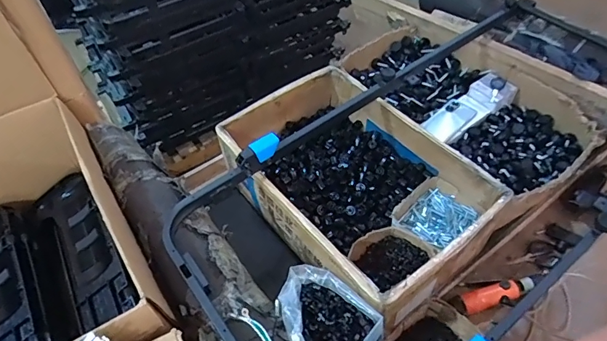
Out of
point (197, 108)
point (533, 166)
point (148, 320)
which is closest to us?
point (148, 320)

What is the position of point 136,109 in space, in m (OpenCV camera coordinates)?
(-0.661, -0.243, 1.685)

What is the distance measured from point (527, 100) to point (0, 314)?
3.959ft

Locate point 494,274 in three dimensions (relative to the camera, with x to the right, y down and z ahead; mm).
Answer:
(411, 225, 916)

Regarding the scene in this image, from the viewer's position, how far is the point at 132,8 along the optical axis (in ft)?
4.593

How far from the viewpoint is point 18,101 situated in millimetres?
849

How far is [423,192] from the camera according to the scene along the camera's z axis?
0.940 meters

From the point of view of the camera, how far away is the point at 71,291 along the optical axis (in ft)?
2.682

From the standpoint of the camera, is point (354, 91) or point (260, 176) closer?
point (260, 176)

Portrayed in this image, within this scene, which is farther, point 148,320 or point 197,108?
point 197,108

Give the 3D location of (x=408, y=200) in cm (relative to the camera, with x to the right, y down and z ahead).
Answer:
(21.7, 6.3, 87.8)

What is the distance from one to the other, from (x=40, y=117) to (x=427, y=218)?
33.07 inches

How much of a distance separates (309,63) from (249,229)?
1381 mm

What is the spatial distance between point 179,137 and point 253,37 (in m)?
0.575

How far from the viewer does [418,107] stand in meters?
1.133

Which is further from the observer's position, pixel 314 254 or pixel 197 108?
pixel 197 108

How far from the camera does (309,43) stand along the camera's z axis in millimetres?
2344

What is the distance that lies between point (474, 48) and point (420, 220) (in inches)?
19.95

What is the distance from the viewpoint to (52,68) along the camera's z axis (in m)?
0.849

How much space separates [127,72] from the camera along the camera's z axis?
5.078 feet

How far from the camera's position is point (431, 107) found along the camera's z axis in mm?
1126

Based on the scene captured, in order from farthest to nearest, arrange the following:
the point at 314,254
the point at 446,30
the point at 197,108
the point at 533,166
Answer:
the point at 197,108, the point at 446,30, the point at 533,166, the point at 314,254

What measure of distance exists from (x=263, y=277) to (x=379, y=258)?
311 millimetres
